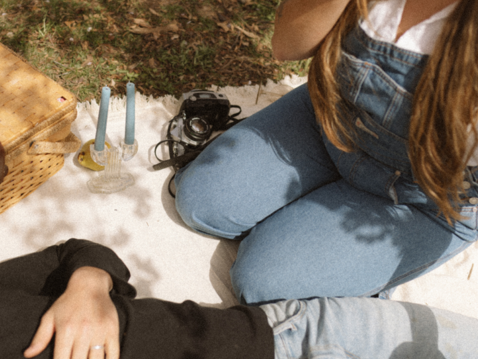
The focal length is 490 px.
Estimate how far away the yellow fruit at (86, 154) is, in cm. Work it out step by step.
Endpoints: (93, 139), (85, 167)
Physical size ≈ 15.9 cm
Size in the image = √((93 - 85)² + (167 - 139)²) = 29 px
Depth = focal length · physical size / size in the image = 490 · 15.9 / 29 = 268.7 cm
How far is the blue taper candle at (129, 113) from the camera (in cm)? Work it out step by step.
Endpoints: (130, 82), (129, 145)
Physical size ≈ 28.7 cm
Size in the image = √((130 - 129)² + (145 - 82)²) = 63 px
Depth = focal length · physical size / size in the image = 490 · 28.7 / 63 = 223.2 cm
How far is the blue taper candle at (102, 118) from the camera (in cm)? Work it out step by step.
Endpoints: (106, 86), (98, 151)
Physical size ≈ 30.1 cm
Size in the image = √((106 - 98)² + (151 - 86)²) = 65 px
Depth = focal length · physical size / size in the image = 490 · 30.1 / 65 = 226.9 cm
